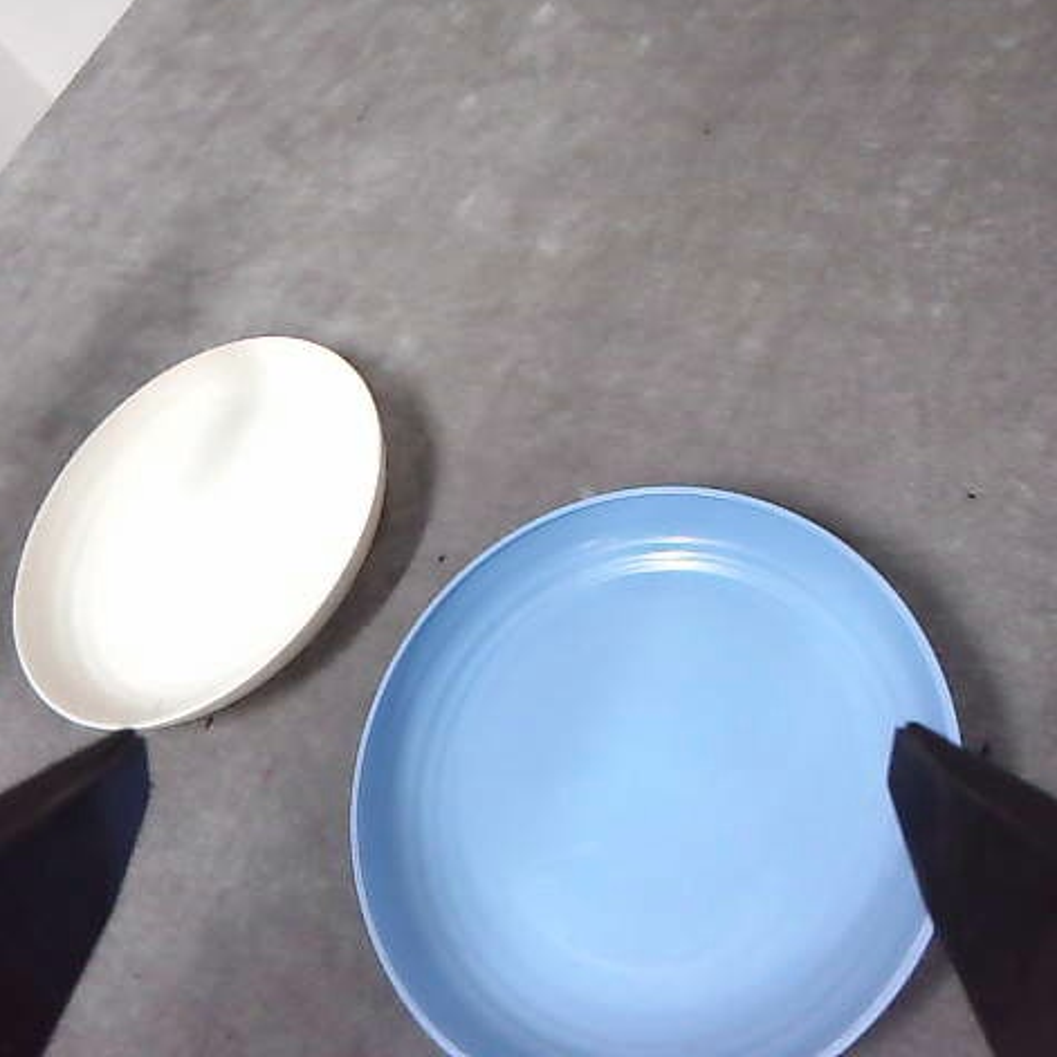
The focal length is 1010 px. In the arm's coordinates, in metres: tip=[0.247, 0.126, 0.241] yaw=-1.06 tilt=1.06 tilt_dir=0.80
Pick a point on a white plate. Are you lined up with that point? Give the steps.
White plate: at (203, 530)
Where the gripper would land if lowered straight down: (848, 1019)
Gap right in the image ≈ -0.260 m
Gap up in the image ≈ 0.226 m
Image right, in the arm's axes = (cos(yaw), sin(yaw)) = (cos(-1.06), sin(-1.06)) = (0.489, -0.872)
Image up, in the arm's axes = (-sin(yaw), cos(yaw)) = (0.872, 0.489)
Move = gap right × image right + gap up × image up = -0.260 × (0.489, -0.872) + 0.226 × (0.872, 0.489) = (0.070, 0.337) m
Goal = tip + move = (0.247, 0.126) + (0.070, 0.337) = (0.317, 0.463) m
Distance to move = √(0.070² + 0.337²) = 0.344 m
Lined up (within 0.02 m)? 0.344 ≥ 0.02, so no
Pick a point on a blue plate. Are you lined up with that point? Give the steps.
Blue plate: at (627, 844)
Where the gripper would land if lowered straight down: (848, 1019)
Gap right in the image ≈ -0.062 m
Gap up in the image ≈ 0.057 m
Image right, in the arm's axes = (cos(yaw), sin(yaw)) = (cos(-1.06), sin(-1.06)) = (0.489, -0.872)
Image up, in the arm's axes = (-sin(yaw), cos(yaw)) = (0.872, 0.489)
Move = gap right × image right + gap up × image up = -0.062 × (0.489, -0.872) + 0.057 × (0.872, 0.489) = (0.019, 0.082) m
Goal = tip + move = (0.247, 0.126) + (0.019, 0.082) = (0.266, 0.208) m
Distance to move = √(0.019² + 0.082²) = 0.084 m
Lined up (within 0.02 m)? 0.084 ≥ 0.02, so no
